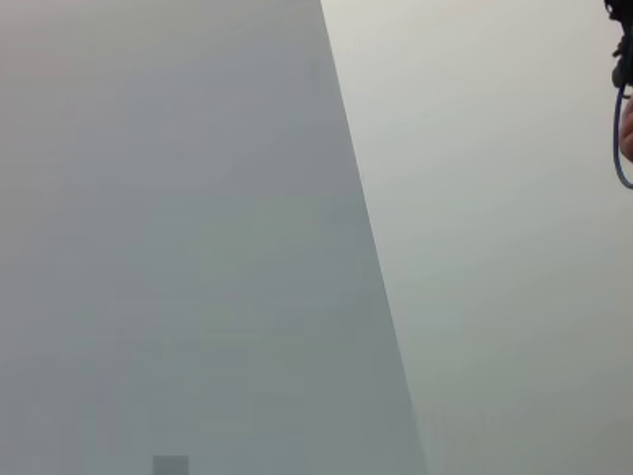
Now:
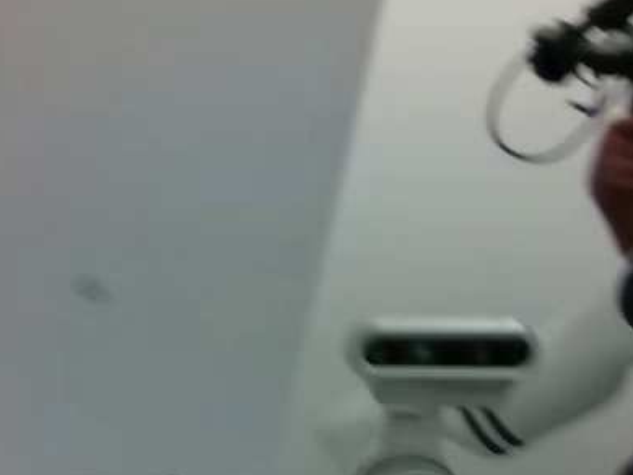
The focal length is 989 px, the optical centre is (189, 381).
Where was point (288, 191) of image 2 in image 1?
[334, 281]
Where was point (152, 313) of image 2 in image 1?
[246, 465]
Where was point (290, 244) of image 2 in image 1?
[360, 334]
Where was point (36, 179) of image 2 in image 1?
[73, 378]
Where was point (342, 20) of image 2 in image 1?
[314, 92]
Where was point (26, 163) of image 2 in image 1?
[57, 367]
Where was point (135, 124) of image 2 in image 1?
[150, 282]
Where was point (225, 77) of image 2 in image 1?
[220, 198]
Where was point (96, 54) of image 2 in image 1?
[84, 231]
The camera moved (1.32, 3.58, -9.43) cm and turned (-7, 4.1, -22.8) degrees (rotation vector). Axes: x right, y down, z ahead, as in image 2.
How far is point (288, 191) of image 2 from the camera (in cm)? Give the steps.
Same point in image 1: (334, 281)
Lens distortion: small
Corrected for the turn = (334, 281) rotated by (7, -4.1, 22.8) degrees = (317, 213)
Disparity in x = 317 − 288 = 29 px
Pixels from centre = 317 − 189 = 128 px
Depth = (focal length × move right − pixels from centre × move ahead) / disparity = (989 × 1.32 − 128 × (-9.43)) / 29 = (1305.48 − (-1207.04)) / 29 = 2512.52 / 29 = 86.6 cm
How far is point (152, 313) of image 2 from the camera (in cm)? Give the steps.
Same point in image 1: (246, 465)
Lens distortion: small
Corrected for the turn = (246, 465) rotated by (7, -4.1, 22.8) degrees = (164, 349)
Disparity in y = 349 − 313 = 36 px
Pixels from centre = 349 − 381 = -32 px
Depth = (focal length × move down − pixels from centre × move ahead) / disparity = (989 × 3.58 − (-32) × (-9.43)) / 36 = (3540.62 − 301.76) / 36 = 3238.86 / 36 = 90.0 cm
